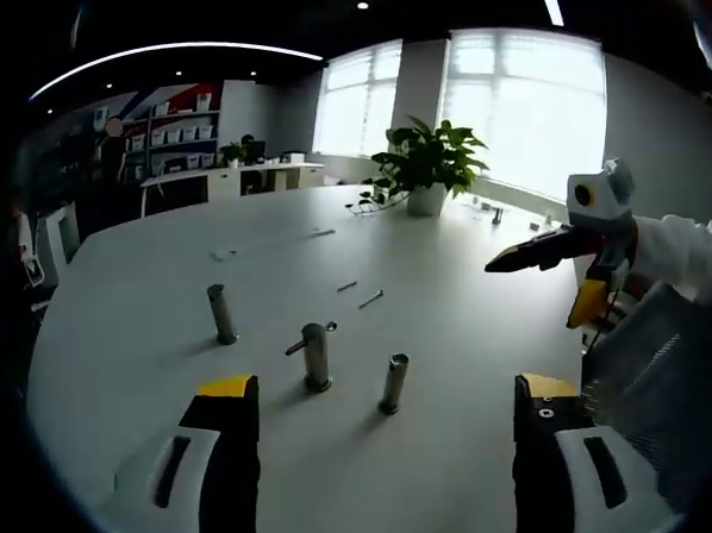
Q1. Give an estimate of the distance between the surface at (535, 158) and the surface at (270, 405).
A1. 260.7 centimeters.

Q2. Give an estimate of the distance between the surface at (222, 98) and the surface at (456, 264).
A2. 559.6 centimeters.

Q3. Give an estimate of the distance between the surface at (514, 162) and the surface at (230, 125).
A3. 506.1 centimeters.

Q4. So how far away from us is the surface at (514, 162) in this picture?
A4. 193.1 centimeters.

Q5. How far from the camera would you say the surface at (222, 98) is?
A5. 375.7 centimeters.

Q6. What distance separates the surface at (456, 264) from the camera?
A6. 49.3 centimeters.

